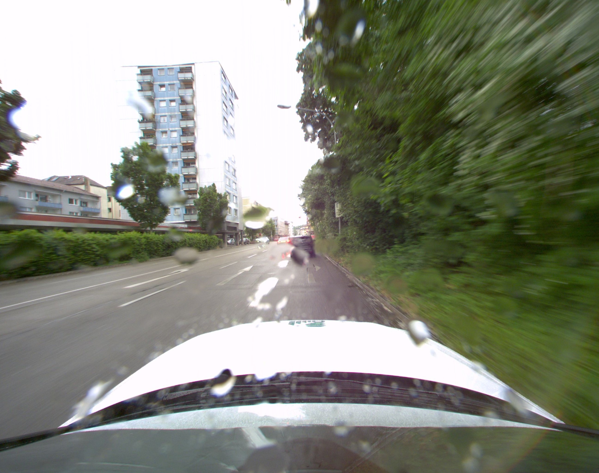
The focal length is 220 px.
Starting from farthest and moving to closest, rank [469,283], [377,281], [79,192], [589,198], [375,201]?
1. [79,192]
2. [377,281]
3. [375,201]
4. [469,283]
5. [589,198]

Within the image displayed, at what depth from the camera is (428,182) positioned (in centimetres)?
384

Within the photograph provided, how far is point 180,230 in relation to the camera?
2980 centimetres

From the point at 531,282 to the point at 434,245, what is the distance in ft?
6.09

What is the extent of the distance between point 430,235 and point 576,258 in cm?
236

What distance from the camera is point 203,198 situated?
33.6 meters

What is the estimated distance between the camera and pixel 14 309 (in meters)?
5.31

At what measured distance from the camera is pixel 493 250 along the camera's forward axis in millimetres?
2942

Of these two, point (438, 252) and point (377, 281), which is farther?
point (377, 281)

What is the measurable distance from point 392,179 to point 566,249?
2497 mm

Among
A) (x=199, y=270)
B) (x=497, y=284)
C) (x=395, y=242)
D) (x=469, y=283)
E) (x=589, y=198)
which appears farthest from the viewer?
(x=199, y=270)

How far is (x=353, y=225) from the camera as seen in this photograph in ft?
30.0

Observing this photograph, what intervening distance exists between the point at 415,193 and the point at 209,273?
878 cm

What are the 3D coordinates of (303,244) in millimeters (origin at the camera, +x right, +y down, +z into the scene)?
(-26, 613, 15318)

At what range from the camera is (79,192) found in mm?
47439

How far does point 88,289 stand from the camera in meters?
7.21

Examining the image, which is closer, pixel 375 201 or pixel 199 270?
pixel 375 201

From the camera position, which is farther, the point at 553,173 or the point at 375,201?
the point at 375,201

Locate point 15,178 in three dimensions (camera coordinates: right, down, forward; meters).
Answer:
(-14.24, -2.78, 11.09)

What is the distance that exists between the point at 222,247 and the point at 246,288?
33.5 metres

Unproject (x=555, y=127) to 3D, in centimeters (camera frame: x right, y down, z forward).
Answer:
(184, -78, 164)

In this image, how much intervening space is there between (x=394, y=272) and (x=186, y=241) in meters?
25.4

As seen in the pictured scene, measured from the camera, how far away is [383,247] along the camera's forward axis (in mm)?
7482
